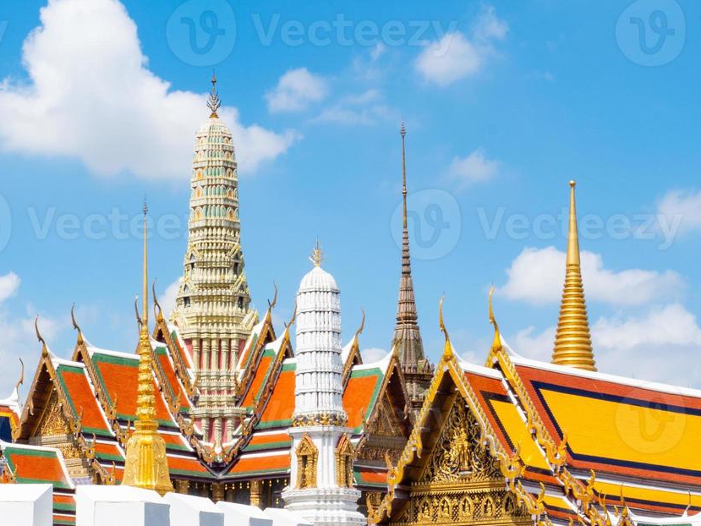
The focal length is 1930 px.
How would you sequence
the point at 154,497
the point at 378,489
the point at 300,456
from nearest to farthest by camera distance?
1. the point at 154,497
2. the point at 300,456
3. the point at 378,489

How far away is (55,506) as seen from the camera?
126 feet

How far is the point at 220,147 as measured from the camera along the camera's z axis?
46.1 m

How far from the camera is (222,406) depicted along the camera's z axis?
43.5 m

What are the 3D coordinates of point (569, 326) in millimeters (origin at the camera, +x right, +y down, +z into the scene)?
(4451, 1282, 39636)

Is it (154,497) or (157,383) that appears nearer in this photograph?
(154,497)

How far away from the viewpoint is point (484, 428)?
94.0 ft

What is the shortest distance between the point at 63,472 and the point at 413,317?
1622cm

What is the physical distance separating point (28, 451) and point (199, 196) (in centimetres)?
825

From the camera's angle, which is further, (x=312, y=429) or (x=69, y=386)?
(x=69, y=386)

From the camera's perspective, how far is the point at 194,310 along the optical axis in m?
45.1

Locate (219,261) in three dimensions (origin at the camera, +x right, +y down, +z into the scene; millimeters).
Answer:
(-3103, -29, 45749)

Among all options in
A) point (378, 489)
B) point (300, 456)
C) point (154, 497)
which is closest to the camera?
point (154, 497)

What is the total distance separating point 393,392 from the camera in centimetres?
4095

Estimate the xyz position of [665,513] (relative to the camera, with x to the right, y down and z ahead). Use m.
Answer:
(4.93, 3.93, 30.59)

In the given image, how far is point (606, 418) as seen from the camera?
3176cm

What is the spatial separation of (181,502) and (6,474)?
26261 millimetres

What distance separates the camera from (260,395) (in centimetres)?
4335

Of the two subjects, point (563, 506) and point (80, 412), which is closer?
point (563, 506)

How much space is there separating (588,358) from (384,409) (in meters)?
4.41

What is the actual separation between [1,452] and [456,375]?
1310 cm

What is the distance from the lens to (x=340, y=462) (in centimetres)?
2635

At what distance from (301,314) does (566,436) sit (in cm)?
502
